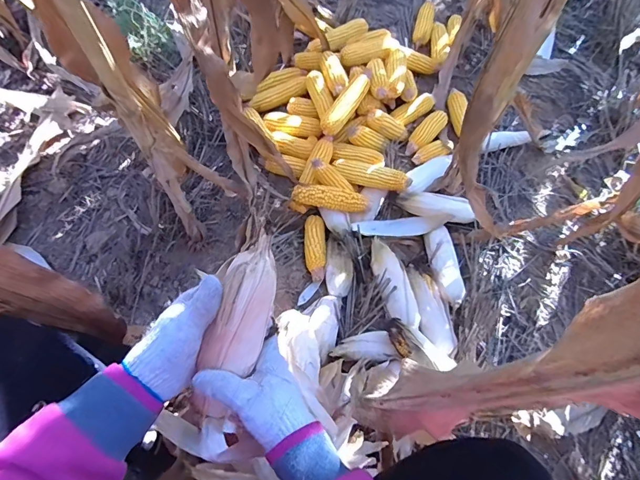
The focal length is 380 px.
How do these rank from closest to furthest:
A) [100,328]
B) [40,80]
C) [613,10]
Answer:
1. [100,328]
2. [40,80]
3. [613,10]

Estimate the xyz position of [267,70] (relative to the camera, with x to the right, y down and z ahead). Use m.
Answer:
(-0.087, -0.283, 0.632)

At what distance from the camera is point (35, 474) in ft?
0.987

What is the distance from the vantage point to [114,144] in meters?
1.000

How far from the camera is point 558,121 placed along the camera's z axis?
3.661ft

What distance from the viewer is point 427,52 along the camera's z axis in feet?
4.053

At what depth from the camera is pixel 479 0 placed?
1.021 meters

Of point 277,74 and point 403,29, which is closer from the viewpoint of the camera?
point 277,74

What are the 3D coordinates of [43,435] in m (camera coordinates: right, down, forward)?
(-0.226, 0.160, 0.310)

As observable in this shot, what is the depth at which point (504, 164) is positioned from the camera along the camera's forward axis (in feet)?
3.235

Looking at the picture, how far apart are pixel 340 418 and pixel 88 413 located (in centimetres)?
45.2

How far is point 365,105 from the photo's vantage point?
1.022m

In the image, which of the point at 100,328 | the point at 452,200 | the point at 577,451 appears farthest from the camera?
the point at 452,200

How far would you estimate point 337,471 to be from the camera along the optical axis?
0.347m

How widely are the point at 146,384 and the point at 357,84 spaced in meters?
0.847

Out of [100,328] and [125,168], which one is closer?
[100,328]

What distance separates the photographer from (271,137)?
971 millimetres

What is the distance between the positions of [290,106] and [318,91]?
86mm

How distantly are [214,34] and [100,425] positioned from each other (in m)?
0.642

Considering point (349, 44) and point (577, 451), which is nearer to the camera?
point (577, 451)

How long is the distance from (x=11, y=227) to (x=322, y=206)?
696 mm

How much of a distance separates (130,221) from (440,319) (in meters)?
0.730

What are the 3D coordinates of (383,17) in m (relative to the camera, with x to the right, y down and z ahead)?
(0.228, -0.798, 1.359)
